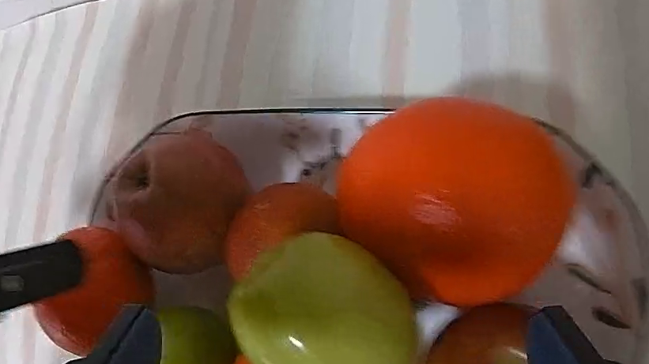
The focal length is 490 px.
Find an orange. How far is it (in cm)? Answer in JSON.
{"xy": [457, 193], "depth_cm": 14.4}
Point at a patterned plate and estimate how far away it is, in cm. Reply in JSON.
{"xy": [598, 275], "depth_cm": 18.1}
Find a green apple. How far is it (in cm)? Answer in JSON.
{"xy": [321, 317], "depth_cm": 12.8}
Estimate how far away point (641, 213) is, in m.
0.195
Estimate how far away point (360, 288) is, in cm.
13.3
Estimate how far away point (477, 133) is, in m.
0.147
